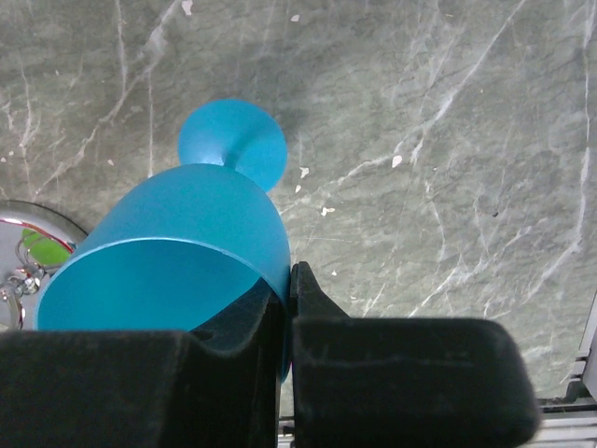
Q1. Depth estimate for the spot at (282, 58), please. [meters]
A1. Approximately 0.271 m

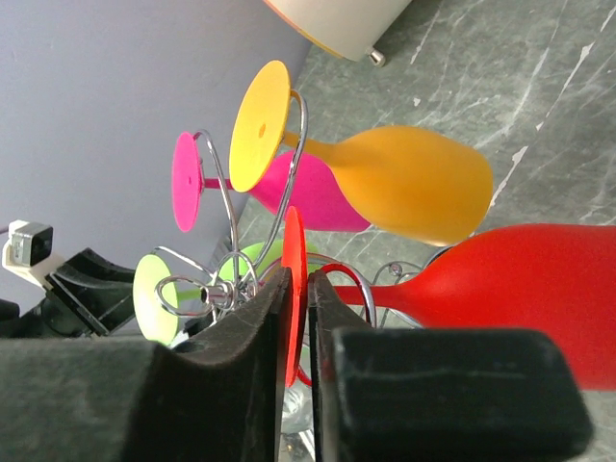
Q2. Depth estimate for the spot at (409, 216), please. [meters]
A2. Approximately 0.250 m

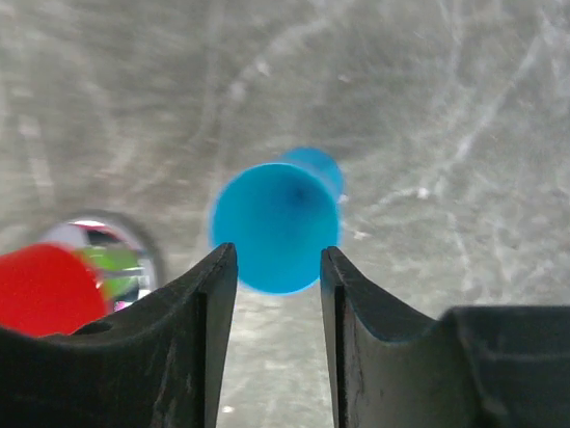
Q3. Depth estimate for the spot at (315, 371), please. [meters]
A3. Approximately 0.459 m

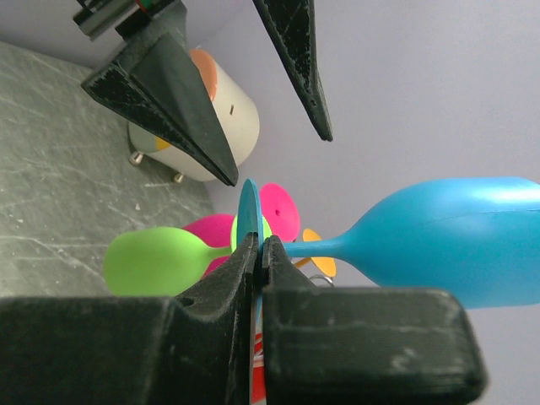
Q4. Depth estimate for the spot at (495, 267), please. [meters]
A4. Approximately 0.164 m

